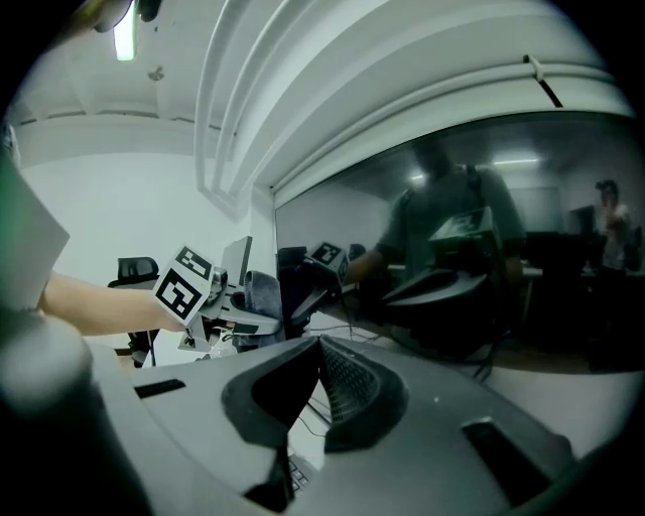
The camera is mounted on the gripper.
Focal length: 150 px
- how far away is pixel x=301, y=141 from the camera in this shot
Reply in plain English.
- As far as I can tell, pixel x=301, y=141 is 71.4 centimeters from the camera.
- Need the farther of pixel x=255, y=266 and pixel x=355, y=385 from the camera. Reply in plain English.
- Out of pixel x=255, y=266 and pixel x=355, y=385, the one further from the camera is pixel x=255, y=266.
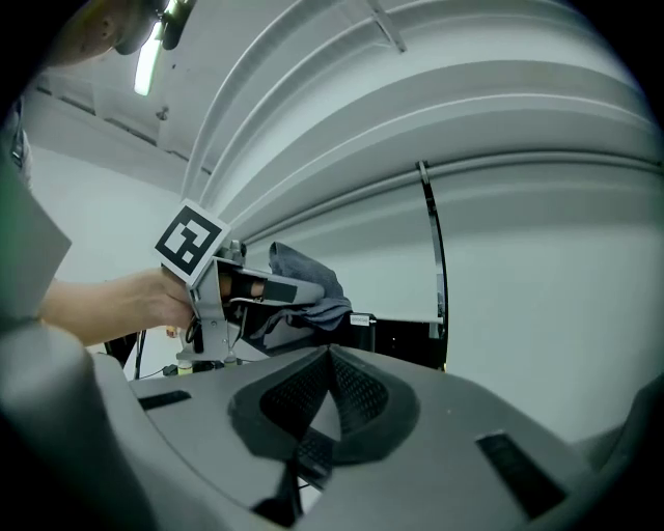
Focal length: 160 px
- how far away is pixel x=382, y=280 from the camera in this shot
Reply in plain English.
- As far as I can tell, pixel x=382, y=280 is 58.8 centimeters from the camera.
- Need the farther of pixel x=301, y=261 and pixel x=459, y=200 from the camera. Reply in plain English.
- Out of pixel x=301, y=261 and pixel x=459, y=200, the one further from the camera is pixel x=459, y=200.
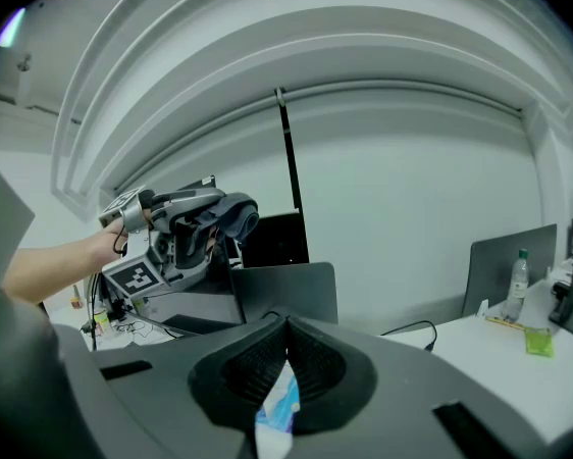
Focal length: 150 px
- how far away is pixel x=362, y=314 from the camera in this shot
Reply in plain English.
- As far as I can tell, pixel x=362, y=314 is 58.3 centimeters from the camera.
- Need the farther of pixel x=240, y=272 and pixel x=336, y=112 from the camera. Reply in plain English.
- Out of pixel x=240, y=272 and pixel x=336, y=112, the one further from the camera is pixel x=336, y=112.
